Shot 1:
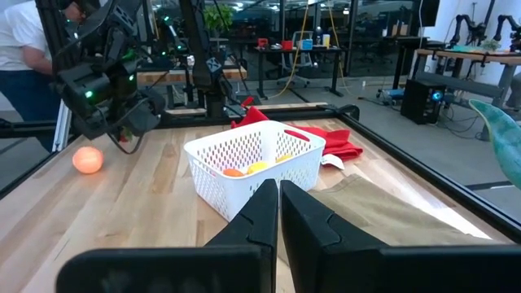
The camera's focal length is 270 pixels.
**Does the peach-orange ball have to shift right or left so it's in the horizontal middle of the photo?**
right

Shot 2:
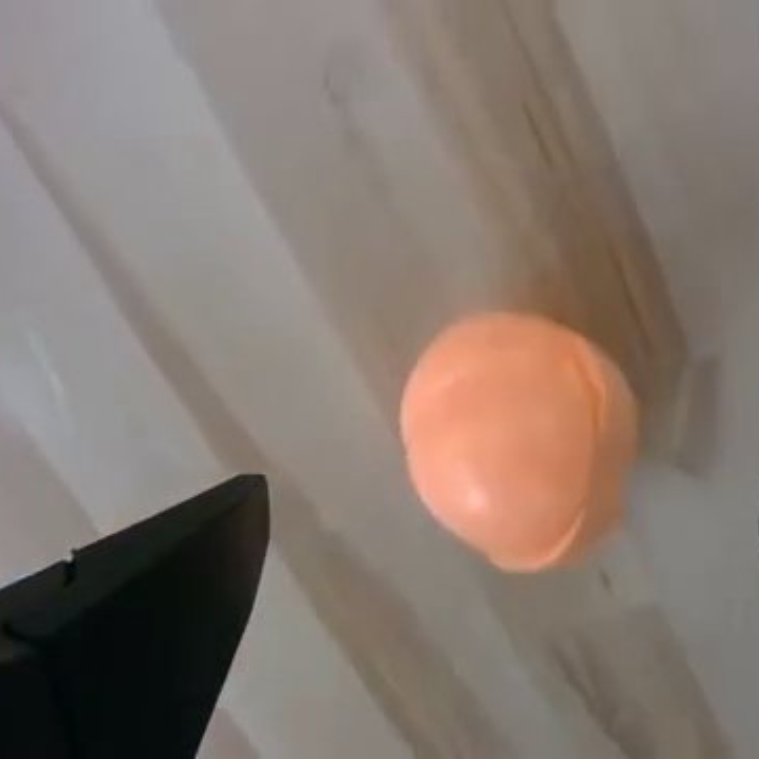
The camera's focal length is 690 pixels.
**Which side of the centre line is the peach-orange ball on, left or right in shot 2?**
right

